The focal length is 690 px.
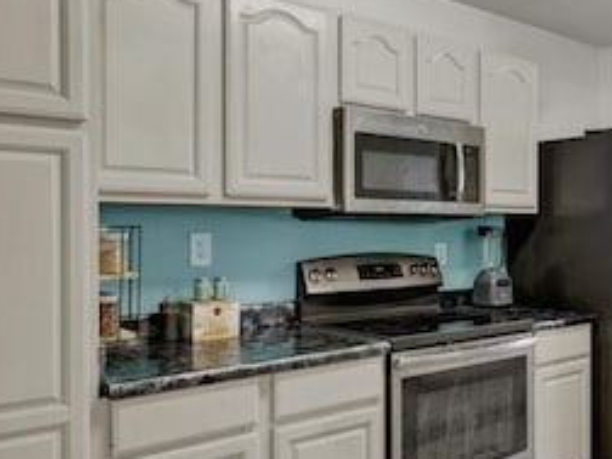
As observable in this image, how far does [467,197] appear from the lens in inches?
115

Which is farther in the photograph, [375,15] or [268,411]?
[375,15]

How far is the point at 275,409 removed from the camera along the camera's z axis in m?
2.12

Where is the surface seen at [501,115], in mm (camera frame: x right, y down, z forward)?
(913, -529, 3064)

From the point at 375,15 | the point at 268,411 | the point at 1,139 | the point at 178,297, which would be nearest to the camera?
the point at 1,139

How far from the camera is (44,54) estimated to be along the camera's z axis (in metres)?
1.79

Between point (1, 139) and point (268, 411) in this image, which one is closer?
point (1, 139)

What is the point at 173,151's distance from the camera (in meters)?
2.28

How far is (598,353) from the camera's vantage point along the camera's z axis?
9.83 feet

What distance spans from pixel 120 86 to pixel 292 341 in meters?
0.98

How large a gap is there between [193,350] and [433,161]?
1.22 metres

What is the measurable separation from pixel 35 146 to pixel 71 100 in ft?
0.46

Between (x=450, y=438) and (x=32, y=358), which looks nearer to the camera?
(x=32, y=358)

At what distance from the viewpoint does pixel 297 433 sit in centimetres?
215

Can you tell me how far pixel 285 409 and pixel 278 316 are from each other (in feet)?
2.28

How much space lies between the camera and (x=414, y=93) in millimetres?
2776

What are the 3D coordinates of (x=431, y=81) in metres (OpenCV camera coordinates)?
(0.53, -0.62, 2.82)

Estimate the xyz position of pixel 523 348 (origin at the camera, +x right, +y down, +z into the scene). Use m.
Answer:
(0.88, 0.48, 2.65)

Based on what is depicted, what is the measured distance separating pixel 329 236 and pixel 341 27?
2.85 ft

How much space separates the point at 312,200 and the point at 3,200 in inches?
41.4

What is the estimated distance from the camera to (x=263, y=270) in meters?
2.80

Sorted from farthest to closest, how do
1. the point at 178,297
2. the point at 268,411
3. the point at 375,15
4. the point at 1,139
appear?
the point at 375,15
the point at 178,297
the point at 268,411
the point at 1,139

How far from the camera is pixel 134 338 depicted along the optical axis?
2.50 meters
